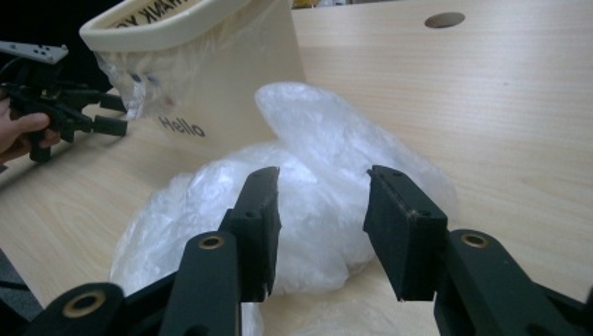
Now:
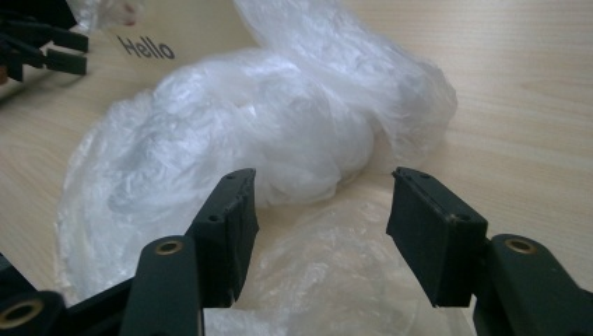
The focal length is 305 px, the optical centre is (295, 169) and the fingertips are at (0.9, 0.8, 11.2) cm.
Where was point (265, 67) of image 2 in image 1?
[283, 172]
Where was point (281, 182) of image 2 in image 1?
[296, 278]
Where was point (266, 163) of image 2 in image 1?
[284, 254]
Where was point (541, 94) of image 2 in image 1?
[541, 190]
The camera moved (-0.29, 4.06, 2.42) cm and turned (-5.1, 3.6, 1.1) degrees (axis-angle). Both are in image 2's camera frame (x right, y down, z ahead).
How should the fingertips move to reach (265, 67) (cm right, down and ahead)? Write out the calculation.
In image 1: (283, 172)
Lens distortion: small
Corrected for the turn = (283, 172) rotated by (5.1, -3.6, -1.1) degrees = (263, 145)
Parallax in y = 145 - 67 = 78 px
Pixels from centre = 145 - 169 = -24 px
Depth = (focal length · move down - pixels from centre · move ahead) / parallax = (305 · 4.06 - (-24) · 2.42) / 78 = (1238.3 - (-58.08)) / 78 = 1296.38 / 78 = 16.6 cm
Right of the camera = (x - centre x) · depth / focal length = (265 - 295) · 16.6 / 305 = -1.6 cm
Down from the camera = (y - centre y) · depth / focal length = (67 - 169) · 16.6 / 305 = -5.6 cm
From the fingertips = (right, down, depth) - fingertips = (-1.6, -5.6, 16.6) - (0.9, 0.8, 11.2) = (-2.5, -6.4, 5.4) cm
Between the fingers? no
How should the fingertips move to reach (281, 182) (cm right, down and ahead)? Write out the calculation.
In image 1: (296, 278)
Lens distortion: small
Corrected for the turn = (296, 278) rotated by (5.1, -3.6, -1.1) degrees = (279, 249)
Parallax in y = 249 - 182 = 67 px
Pixels from centre = 249 - 169 = 80 px
Depth = (focal length · move down - pixels from centre · move ahead) / parallax = (305 · 4.06 - 80 · 2.42) / 67 = (1238.3 - 193.6) / 67 = 1044.7 / 67 = 15.6 cm
Right of the camera = (x - centre x) · depth / focal length = (281 - 295) · 15.6 / 305 = -0.7 cm
Down from the camera = (y - centre y) · depth / focal length = (182 - 169) · 15.6 / 305 = 0.7 cm
From the fingertips = (right, down, depth) - fingertips = (-0.7, 0.7, 15.6) - (0.9, 0.8, 11.2) = (-1.6, -0.1, 4.4) cm
Between the fingers? no
